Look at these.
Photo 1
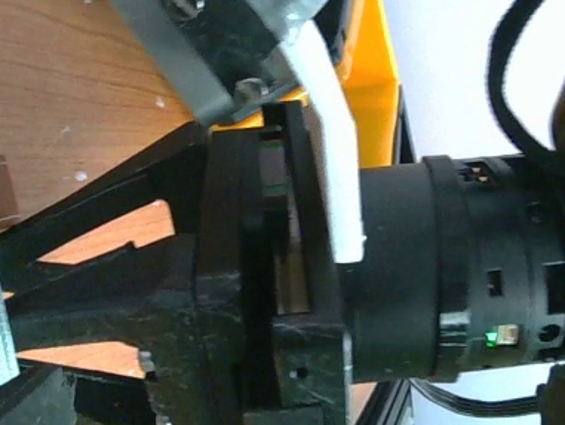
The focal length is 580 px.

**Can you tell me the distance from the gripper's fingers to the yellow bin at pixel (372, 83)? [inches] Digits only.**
14.8

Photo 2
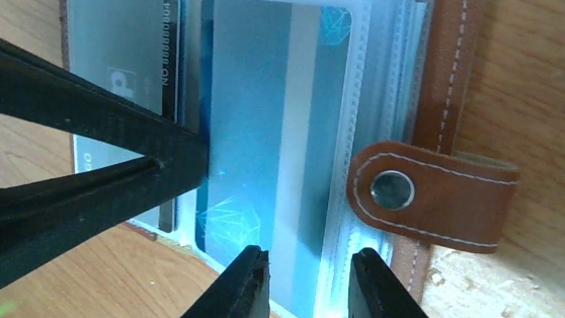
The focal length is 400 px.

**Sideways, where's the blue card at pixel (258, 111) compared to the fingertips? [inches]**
left: 0.6

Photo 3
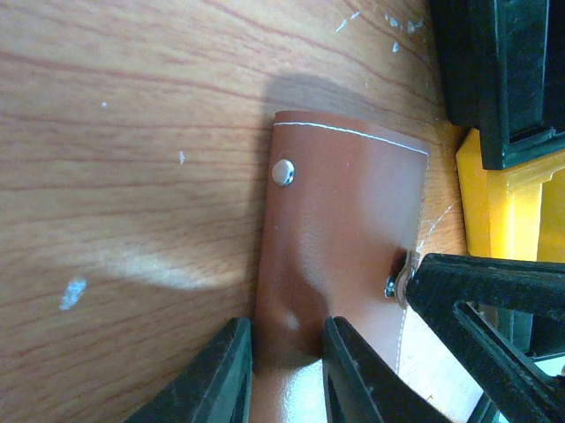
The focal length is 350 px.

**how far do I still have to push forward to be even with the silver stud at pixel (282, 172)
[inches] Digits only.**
0.3

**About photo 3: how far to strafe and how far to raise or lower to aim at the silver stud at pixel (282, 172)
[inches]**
left: 0.0 and up: 1.8

